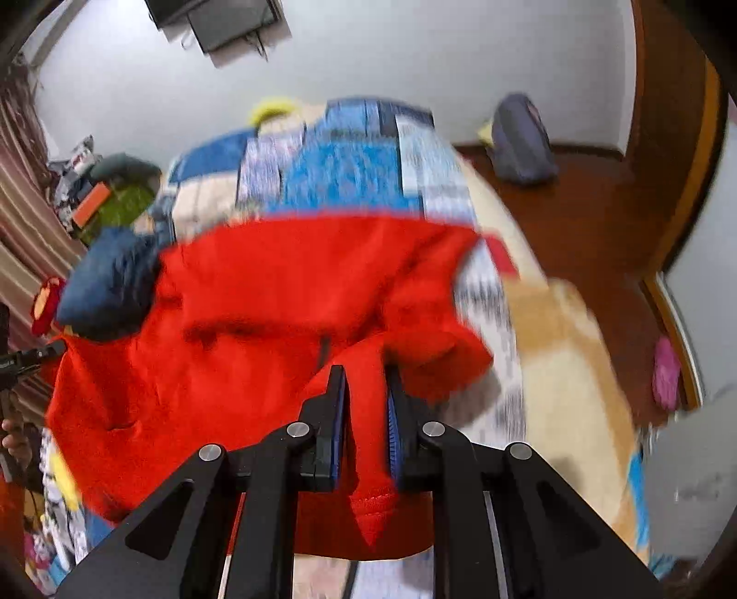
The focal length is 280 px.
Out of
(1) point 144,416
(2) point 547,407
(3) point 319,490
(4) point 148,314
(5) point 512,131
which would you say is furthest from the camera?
(5) point 512,131

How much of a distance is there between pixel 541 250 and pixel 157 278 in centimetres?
117.2

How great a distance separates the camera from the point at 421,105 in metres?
1.125

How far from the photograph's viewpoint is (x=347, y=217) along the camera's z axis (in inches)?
12.65

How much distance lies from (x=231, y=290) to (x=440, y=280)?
228 mm

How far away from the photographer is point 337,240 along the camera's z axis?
0.308 metres

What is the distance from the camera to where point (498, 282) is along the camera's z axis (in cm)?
29.8

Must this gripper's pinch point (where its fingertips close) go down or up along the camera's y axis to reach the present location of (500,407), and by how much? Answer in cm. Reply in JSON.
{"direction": "down", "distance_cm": 5.1}

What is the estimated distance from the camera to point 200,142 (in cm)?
121.6

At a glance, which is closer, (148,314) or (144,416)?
(144,416)

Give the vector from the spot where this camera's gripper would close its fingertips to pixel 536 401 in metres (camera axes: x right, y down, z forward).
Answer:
(0.151, 0.047, 0.072)

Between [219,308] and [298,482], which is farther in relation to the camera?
[219,308]

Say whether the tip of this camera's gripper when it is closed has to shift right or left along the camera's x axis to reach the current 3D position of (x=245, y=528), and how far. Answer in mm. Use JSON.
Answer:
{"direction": "left", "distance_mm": 25}

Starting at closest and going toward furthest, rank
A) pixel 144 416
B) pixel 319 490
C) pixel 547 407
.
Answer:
pixel 319 490 < pixel 547 407 < pixel 144 416

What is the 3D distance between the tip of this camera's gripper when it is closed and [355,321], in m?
0.134

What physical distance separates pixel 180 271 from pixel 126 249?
243mm

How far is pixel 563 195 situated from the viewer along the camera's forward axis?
3.315ft

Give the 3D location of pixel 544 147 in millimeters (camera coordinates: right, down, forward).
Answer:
(854, -731, 963)

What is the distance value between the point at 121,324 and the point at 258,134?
581mm

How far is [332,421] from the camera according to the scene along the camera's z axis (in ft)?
0.262

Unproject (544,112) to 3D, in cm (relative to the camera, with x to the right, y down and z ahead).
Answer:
(99.0, -104.1, 102.3)

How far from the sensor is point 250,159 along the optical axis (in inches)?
23.78

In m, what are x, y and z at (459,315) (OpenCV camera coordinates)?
(0.099, 0.010, 0.272)

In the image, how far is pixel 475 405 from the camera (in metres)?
0.219

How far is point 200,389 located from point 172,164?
0.701 meters

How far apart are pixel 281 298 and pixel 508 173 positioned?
4.080 ft
